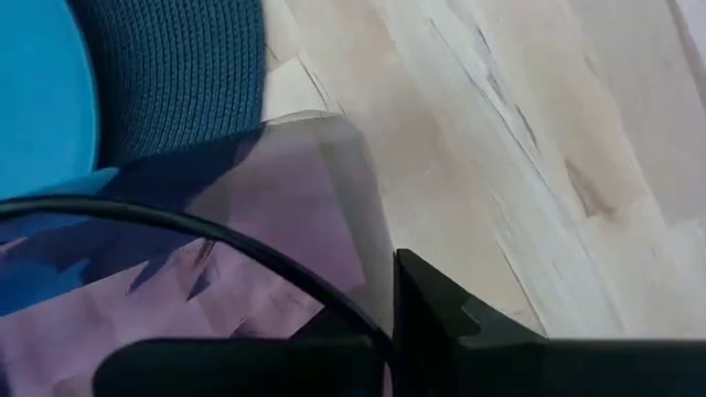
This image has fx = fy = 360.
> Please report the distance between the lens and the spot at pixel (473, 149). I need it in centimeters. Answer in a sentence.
The camera sees the spot at pixel (473, 149) at a depth of 21.3 centimeters.
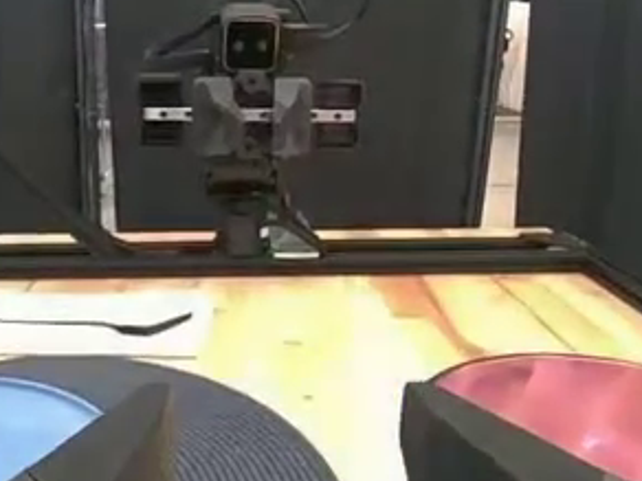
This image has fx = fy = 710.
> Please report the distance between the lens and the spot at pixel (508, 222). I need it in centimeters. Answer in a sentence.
The camera sees the spot at pixel (508, 222) at a depth of 171.6 centimeters.
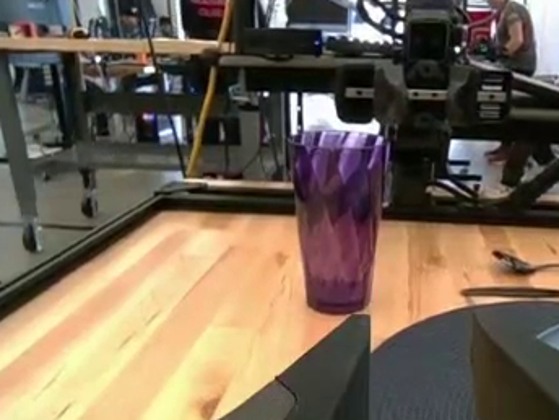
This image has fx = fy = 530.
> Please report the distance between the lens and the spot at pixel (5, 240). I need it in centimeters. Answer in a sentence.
The camera sees the spot at pixel (5, 240) at a depth of 300.0 centimeters.
